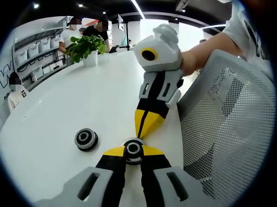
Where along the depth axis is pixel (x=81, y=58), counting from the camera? I'd estimate 58.2 centimetres.
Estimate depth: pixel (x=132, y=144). Approximately 12.8 centimetres.
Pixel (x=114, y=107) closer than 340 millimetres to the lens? Yes
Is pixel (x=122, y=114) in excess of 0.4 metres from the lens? No
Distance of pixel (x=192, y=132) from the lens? Around 16.8 centimetres.
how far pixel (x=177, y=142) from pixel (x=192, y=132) I'd say 5.1 centimetres.
